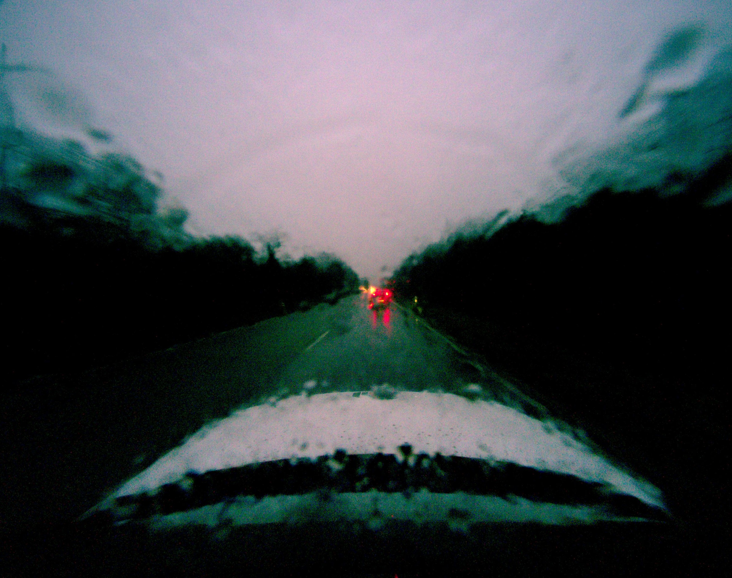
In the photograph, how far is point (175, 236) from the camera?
46.1 ft

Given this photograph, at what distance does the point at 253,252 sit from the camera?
25018mm

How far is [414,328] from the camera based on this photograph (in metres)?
19.1

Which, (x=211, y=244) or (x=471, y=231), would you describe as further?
(x=471, y=231)

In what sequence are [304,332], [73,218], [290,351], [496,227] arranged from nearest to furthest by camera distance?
[290,351] < [304,332] < [73,218] < [496,227]

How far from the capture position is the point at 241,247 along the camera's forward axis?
68.6 feet

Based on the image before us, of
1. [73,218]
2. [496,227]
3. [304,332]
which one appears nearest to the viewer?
[304,332]

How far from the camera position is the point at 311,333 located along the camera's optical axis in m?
9.60

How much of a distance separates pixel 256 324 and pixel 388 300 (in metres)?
12.9

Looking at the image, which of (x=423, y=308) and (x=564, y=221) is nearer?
(x=564, y=221)

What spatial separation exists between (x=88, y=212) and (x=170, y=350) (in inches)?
375

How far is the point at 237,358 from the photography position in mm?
6262

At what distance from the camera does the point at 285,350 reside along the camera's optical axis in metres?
6.90

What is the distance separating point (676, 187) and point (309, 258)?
40278mm

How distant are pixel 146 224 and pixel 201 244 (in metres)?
3.39

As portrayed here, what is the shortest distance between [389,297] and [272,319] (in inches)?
454

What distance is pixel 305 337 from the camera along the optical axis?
8.82m

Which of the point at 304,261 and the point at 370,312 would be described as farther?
the point at 304,261

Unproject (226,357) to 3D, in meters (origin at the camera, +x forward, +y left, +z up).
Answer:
(6.44, 3.40, -1.62)

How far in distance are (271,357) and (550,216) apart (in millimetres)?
10409

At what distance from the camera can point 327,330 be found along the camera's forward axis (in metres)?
10.2

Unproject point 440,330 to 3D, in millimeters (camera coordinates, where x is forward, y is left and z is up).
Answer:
(9848, -2495, -1535)

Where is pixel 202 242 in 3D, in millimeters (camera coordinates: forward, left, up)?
(17687, 10917, 2860)
